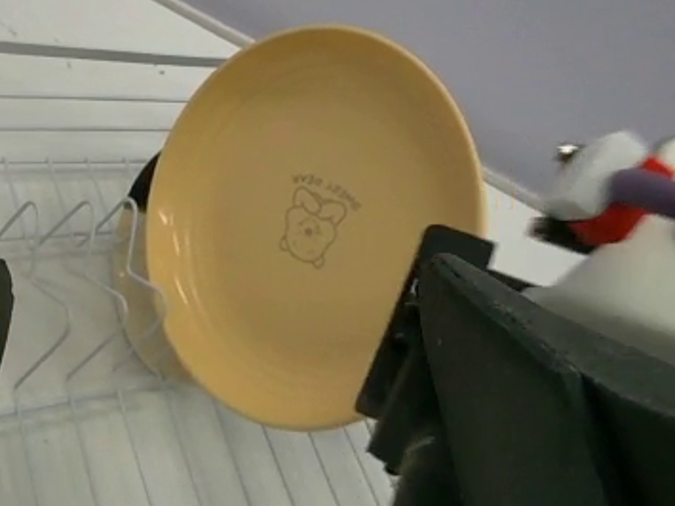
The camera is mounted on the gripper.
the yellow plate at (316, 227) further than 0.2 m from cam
yes
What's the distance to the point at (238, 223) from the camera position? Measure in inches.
about 15.5 in
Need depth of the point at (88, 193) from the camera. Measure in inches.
about 20.4 in
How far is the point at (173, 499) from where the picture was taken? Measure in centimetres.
about 44.0 cm
